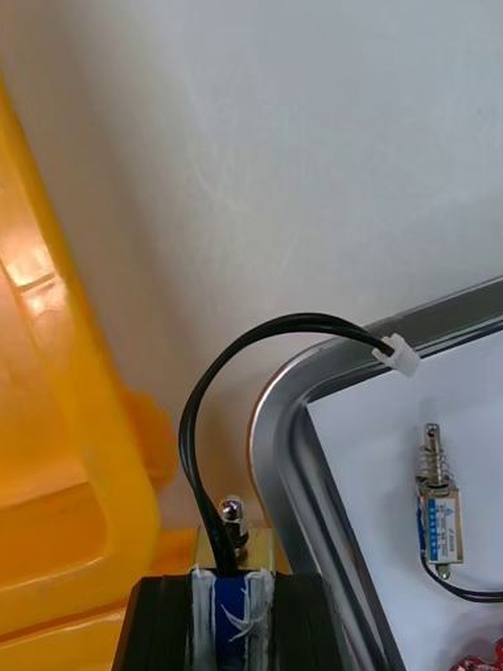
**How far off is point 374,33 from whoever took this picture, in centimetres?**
About 19.5 cm.

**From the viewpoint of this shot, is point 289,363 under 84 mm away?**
No.

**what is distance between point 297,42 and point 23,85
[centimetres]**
About 10.7 cm.

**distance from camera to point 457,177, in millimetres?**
About 200 mm.

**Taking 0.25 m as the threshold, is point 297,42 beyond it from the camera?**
No.

